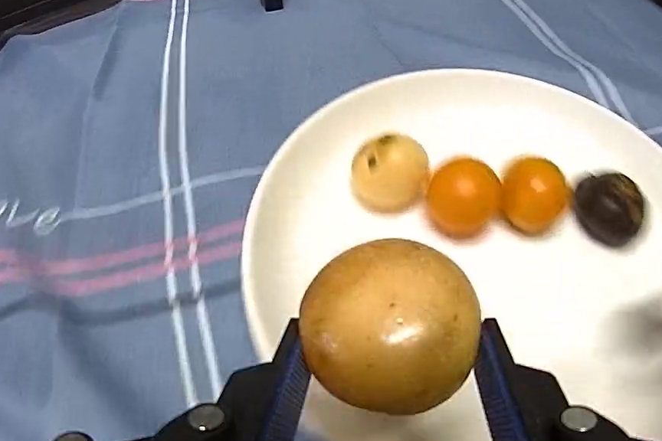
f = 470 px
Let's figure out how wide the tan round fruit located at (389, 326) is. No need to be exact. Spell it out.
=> forty-four millimetres
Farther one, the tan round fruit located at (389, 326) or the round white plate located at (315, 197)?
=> the round white plate
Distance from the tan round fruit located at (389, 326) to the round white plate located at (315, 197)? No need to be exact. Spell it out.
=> one hundred thirty-nine millimetres
